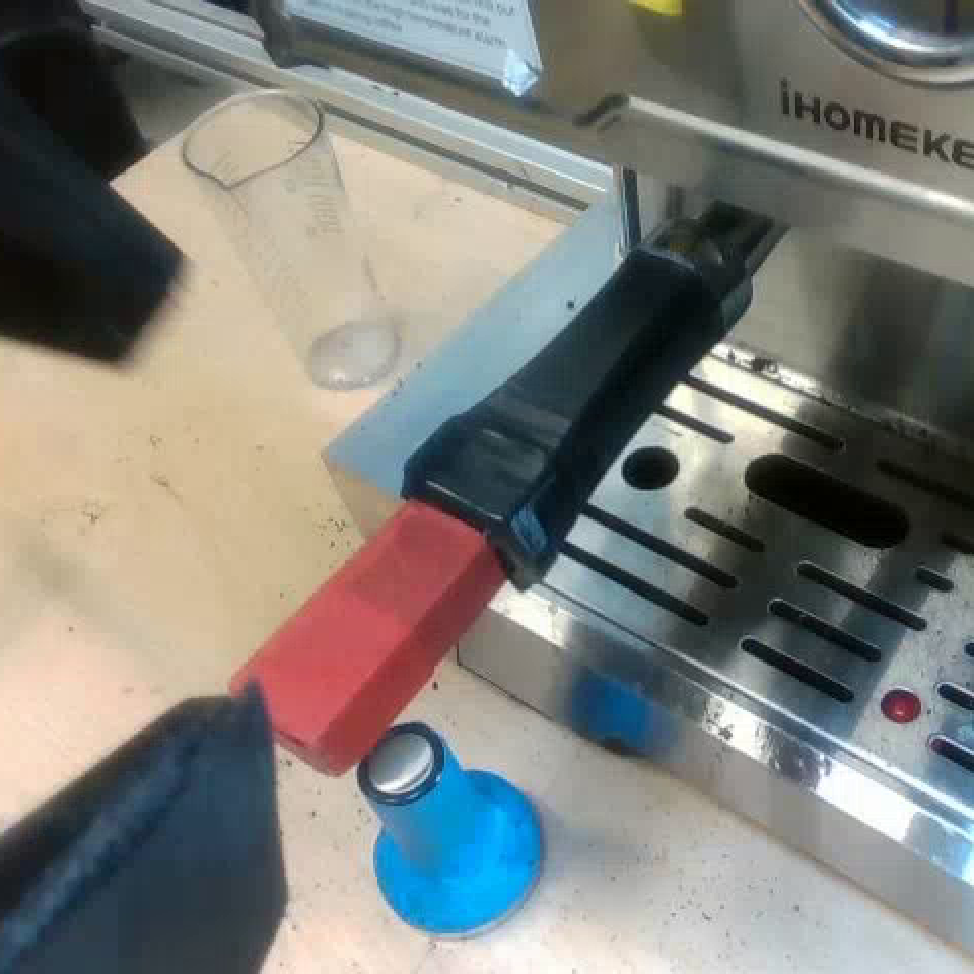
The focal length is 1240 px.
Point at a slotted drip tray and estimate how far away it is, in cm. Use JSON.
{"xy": [841, 591], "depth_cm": 37.2}
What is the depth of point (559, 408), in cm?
22.9
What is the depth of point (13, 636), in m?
0.463
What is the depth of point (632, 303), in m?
0.249
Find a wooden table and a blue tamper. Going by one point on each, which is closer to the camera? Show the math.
Wooden table: at (149, 528), depth ≈ 49.0 cm
Blue tamper: at (455, 832), depth ≈ 35.1 cm
Comparison: 35.1 < 49.0
Closer to the camera: blue tamper
